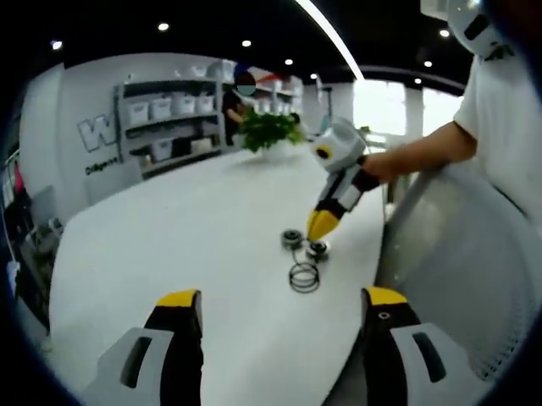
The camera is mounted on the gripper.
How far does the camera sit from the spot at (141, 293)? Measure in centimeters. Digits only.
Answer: 21.0
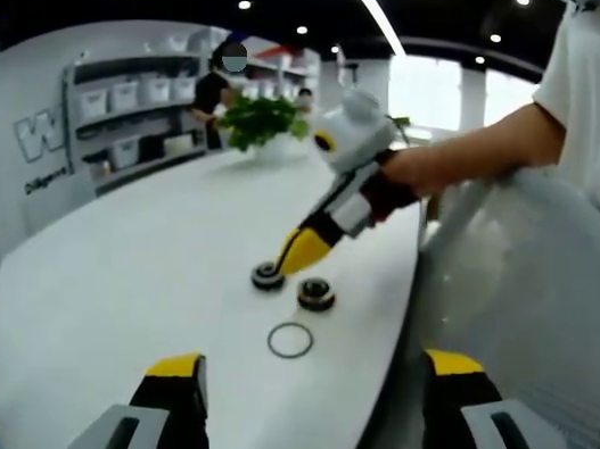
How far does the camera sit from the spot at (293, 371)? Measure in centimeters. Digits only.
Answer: 18.6
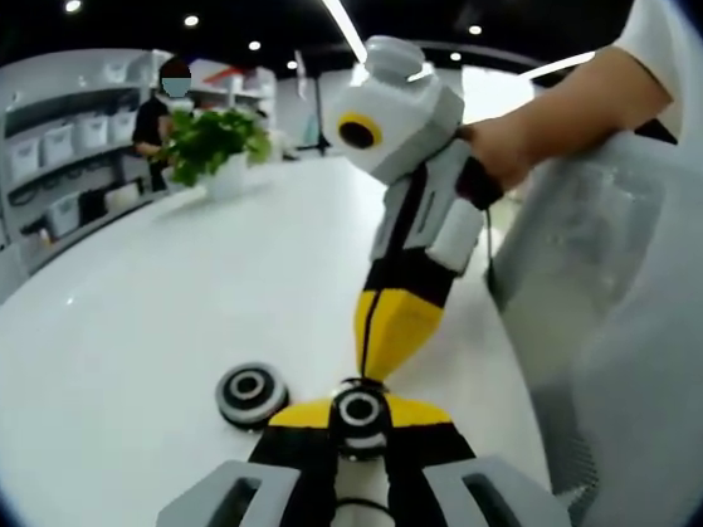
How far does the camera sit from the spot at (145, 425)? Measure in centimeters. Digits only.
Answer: 11.2
